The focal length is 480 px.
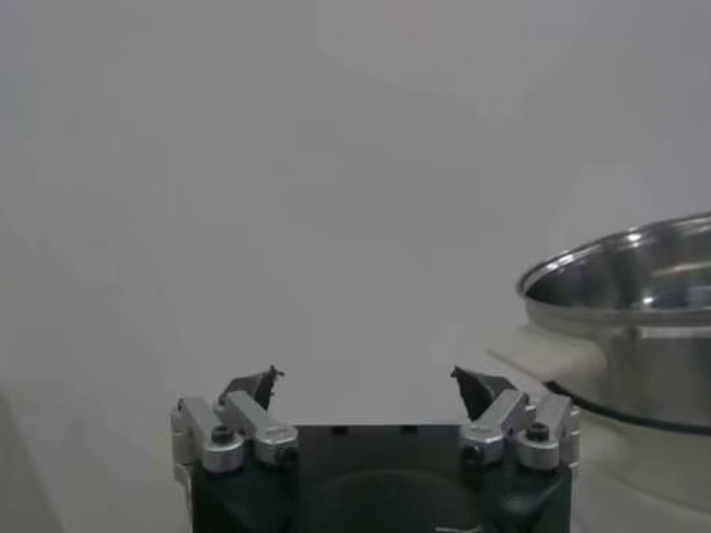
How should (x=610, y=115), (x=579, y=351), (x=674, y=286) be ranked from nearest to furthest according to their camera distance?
1. (x=579, y=351)
2. (x=674, y=286)
3. (x=610, y=115)

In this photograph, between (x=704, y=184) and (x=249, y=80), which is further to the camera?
(x=704, y=184)

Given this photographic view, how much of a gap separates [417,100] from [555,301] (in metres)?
0.332

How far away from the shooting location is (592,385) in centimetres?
31.8

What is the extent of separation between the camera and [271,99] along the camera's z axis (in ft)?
2.029

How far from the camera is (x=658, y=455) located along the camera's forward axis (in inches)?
11.63

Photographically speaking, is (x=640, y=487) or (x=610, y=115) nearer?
(x=640, y=487)

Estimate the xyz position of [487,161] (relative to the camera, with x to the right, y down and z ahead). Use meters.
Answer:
(0.177, -0.141, 0.653)

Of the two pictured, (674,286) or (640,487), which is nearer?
(640,487)

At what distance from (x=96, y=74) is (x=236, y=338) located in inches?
15.14

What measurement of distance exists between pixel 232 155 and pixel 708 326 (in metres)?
0.534

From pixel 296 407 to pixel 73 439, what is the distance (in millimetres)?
317

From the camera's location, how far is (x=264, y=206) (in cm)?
63.2

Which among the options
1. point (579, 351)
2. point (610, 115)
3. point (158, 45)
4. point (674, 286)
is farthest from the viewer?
point (610, 115)

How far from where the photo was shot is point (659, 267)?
0.471 metres

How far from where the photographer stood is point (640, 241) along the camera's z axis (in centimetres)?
48.2

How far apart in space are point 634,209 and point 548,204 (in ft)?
0.414

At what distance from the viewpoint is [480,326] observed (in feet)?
2.222

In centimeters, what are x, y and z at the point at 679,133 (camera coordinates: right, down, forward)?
(44.6, -18.2, 67.0)

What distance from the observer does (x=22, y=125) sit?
0.596m

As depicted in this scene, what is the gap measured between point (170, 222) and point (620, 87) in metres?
0.631

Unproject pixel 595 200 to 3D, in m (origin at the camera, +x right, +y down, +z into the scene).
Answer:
(0.332, -0.091, 0.672)

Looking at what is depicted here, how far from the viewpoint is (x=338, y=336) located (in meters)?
0.661
